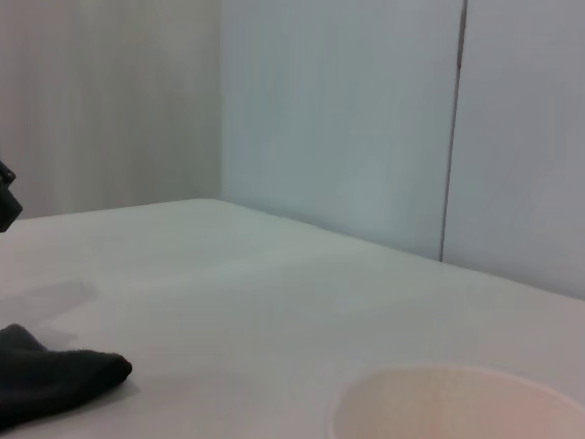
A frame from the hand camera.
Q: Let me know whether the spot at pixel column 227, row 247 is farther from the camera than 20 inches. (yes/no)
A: yes
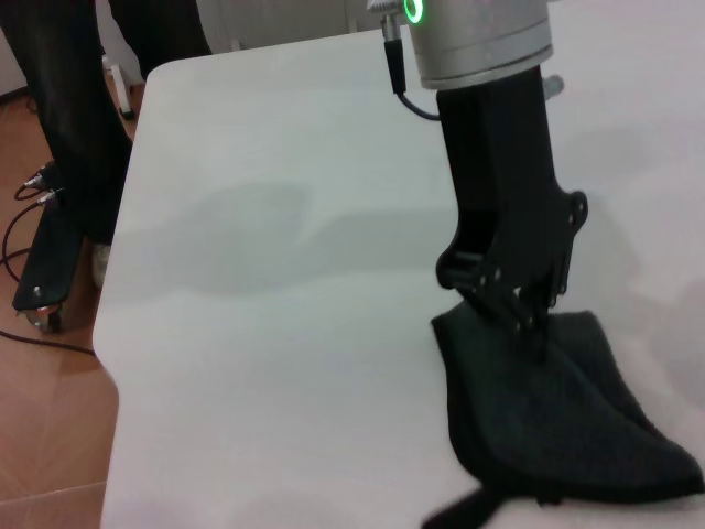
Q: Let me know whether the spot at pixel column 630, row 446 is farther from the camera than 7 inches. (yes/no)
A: yes
